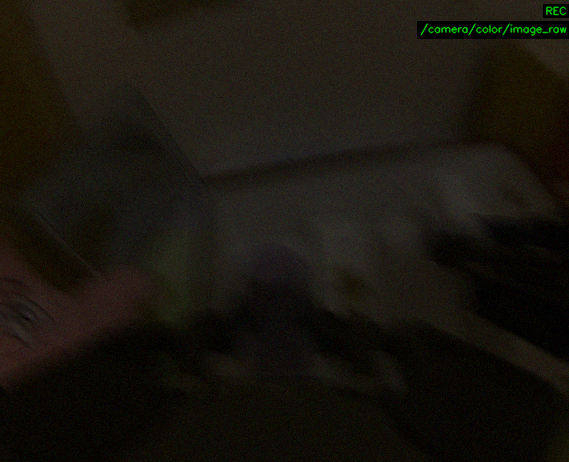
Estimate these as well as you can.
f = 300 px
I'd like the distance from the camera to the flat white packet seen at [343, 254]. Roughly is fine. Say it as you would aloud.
Two hundred eighty-four millimetres.
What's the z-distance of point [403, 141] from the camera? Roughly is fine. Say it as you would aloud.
Four hundred fifty-five millimetres.
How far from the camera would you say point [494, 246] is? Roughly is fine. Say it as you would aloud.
One hundred fourteen millimetres.
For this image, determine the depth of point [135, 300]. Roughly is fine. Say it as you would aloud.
Two hundred thirty-six millimetres.
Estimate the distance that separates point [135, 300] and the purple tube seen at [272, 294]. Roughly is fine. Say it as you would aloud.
One hundred seventy-eight millimetres.
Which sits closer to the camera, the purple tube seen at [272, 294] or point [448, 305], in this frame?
The purple tube seen at [272, 294].
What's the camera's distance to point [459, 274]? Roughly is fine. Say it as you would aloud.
One hundred forty millimetres.
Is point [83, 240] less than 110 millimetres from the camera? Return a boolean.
False
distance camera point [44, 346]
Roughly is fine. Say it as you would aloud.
One hundred forty-two millimetres.
